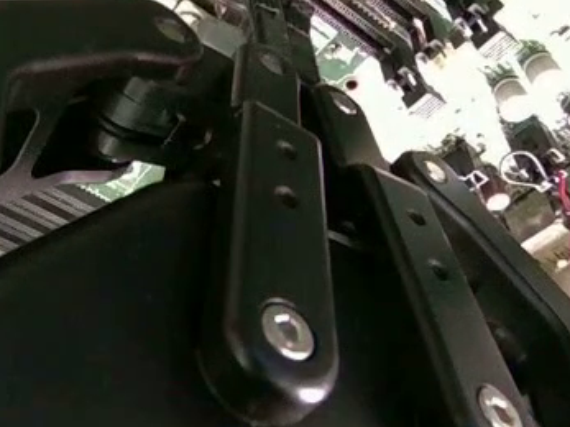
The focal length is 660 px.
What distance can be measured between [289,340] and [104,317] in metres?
0.020

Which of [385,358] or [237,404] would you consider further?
[385,358]

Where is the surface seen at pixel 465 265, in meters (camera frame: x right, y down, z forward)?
(0.031, 0.009, 0.119)

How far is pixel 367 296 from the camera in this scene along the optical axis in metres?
0.096

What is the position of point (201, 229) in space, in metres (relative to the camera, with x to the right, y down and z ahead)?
(-0.011, 0.002, 0.086)

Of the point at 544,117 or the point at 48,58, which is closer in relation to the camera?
the point at 48,58

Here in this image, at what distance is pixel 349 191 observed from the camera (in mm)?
112

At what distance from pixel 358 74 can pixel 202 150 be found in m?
0.069

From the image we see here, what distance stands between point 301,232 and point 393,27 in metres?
0.086

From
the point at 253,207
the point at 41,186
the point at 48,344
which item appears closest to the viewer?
the point at 48,344

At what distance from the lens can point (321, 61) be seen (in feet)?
0.535

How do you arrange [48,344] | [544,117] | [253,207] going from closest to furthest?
[48,344]
[253,207]
[544,117]

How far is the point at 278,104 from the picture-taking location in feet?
0.380

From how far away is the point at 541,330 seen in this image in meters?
0.109

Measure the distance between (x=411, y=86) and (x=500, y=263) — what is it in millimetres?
52

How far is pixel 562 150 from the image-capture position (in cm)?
18.3

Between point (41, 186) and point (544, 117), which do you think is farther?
point (544, 117)

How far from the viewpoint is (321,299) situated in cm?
7.7

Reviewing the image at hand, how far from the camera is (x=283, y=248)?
0.264 feet

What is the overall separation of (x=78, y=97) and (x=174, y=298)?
5.1 cm

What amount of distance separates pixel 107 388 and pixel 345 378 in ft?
0.100

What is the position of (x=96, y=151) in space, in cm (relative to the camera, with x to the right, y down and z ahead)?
(-3.3, -1.1, 11.2)

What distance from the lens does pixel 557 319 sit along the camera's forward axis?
0.109 metres
